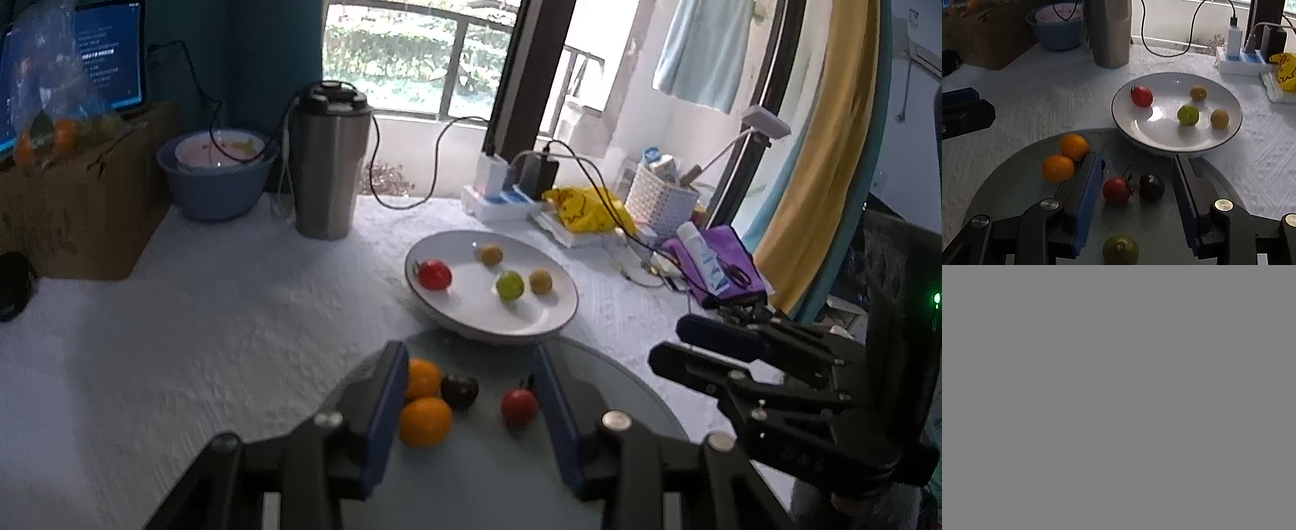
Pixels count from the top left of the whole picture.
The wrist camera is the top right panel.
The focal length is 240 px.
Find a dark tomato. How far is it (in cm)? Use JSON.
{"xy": [1151, 186], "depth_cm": 22.4}
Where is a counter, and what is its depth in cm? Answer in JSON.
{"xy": [1046, 94], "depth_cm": 39.4}
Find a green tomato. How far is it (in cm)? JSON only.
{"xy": [1119, 249], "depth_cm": 16.6}
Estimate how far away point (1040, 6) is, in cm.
54.2
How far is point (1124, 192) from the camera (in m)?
0.222
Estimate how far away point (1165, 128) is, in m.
0.315
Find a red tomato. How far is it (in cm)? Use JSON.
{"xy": [1116, 189], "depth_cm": 22.1}
